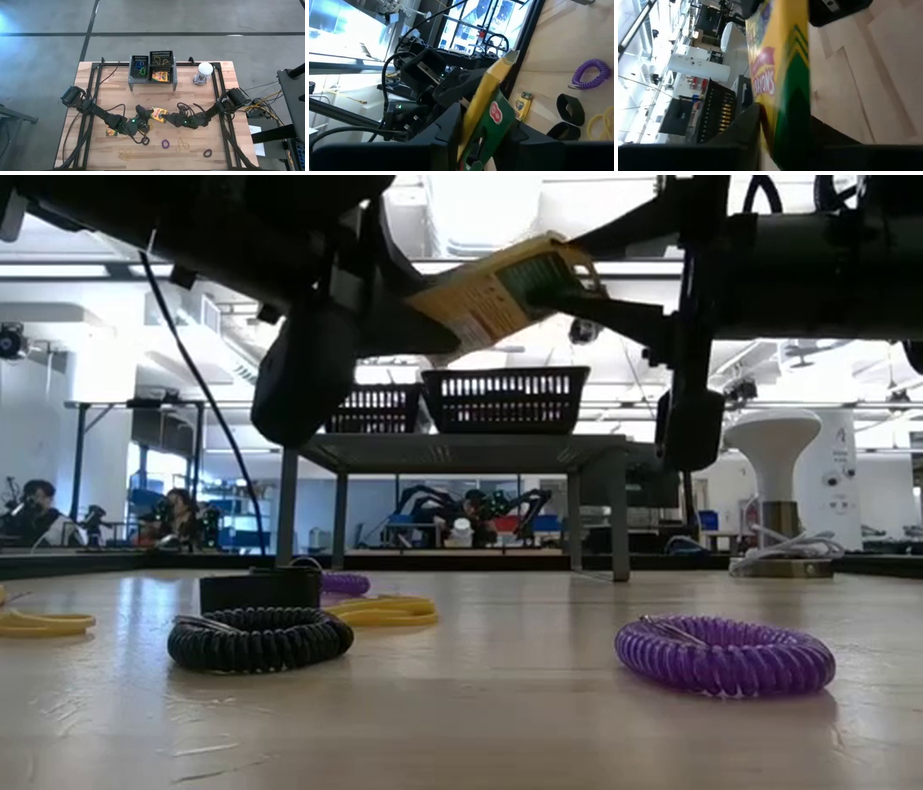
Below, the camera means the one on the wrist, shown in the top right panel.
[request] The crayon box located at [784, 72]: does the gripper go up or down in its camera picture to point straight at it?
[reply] up
